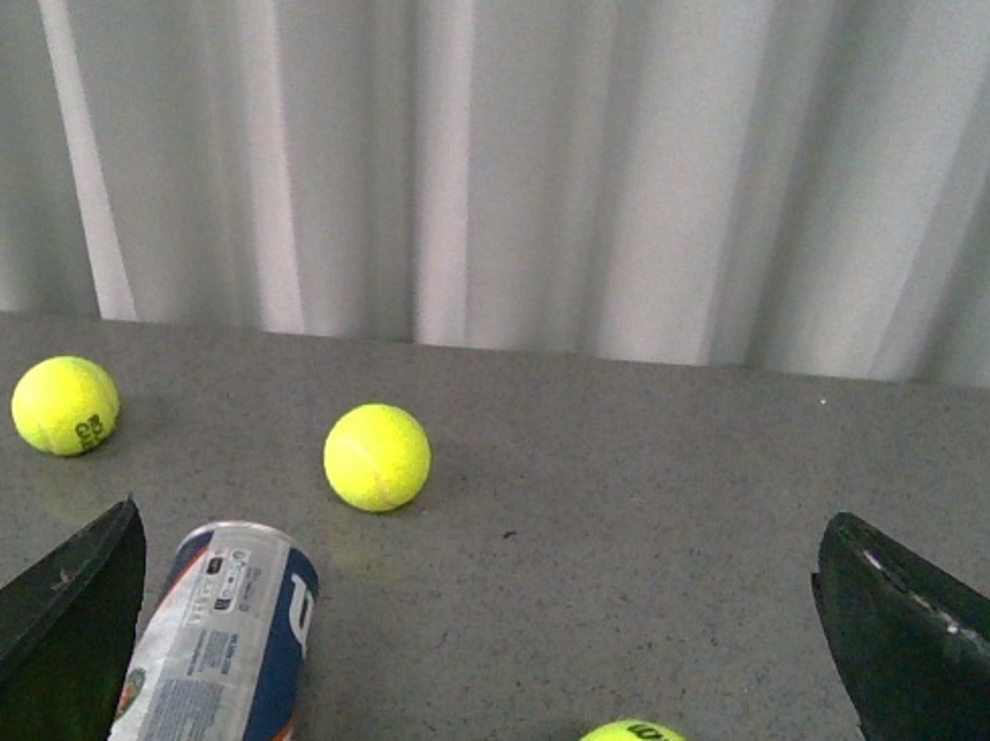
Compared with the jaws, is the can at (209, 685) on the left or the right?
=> left
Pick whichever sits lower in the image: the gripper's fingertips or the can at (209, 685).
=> the can at (209, 685)
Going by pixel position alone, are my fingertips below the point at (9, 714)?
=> no
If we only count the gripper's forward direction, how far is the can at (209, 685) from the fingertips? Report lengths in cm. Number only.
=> 14.4
